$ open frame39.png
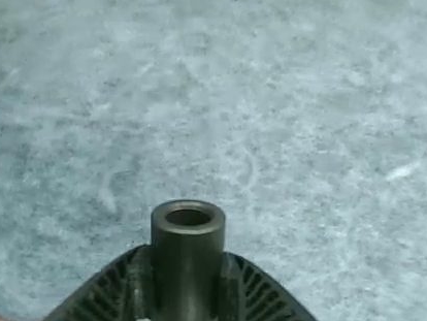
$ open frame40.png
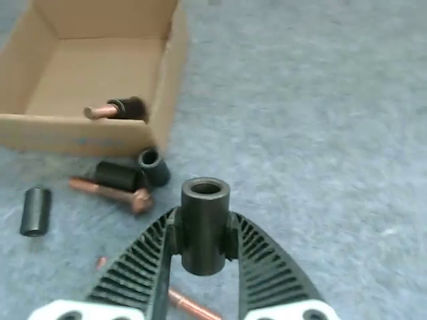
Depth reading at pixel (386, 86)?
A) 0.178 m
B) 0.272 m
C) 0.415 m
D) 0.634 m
B

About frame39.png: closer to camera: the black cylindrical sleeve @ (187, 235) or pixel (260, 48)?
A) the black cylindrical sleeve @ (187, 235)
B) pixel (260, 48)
A

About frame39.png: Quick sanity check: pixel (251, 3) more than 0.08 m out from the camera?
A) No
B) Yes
B

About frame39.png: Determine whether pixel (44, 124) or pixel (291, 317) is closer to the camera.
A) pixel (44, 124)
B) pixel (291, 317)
B

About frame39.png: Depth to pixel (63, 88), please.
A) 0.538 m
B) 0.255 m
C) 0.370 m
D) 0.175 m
D

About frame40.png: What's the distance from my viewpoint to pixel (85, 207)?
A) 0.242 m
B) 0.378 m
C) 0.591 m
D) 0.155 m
A

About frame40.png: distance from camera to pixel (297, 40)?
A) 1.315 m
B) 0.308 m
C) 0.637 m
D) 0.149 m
B

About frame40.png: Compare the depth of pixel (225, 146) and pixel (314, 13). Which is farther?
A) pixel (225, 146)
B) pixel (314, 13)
B

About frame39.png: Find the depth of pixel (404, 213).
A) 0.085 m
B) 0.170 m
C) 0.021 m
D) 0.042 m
B

